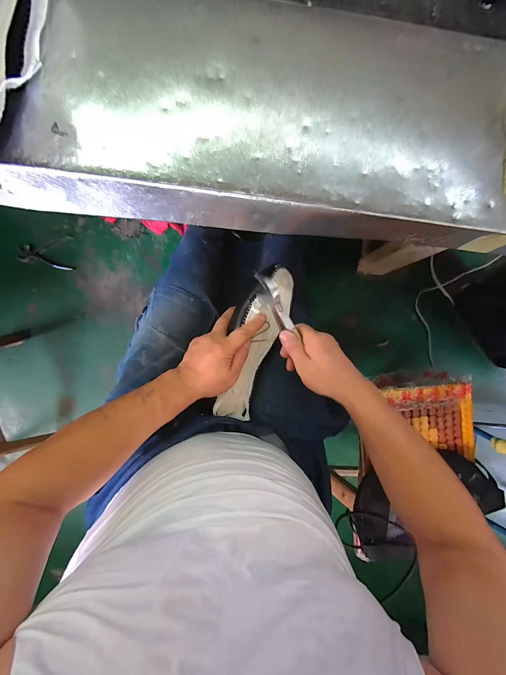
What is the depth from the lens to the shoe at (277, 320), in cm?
41.7
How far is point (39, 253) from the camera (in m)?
0.911
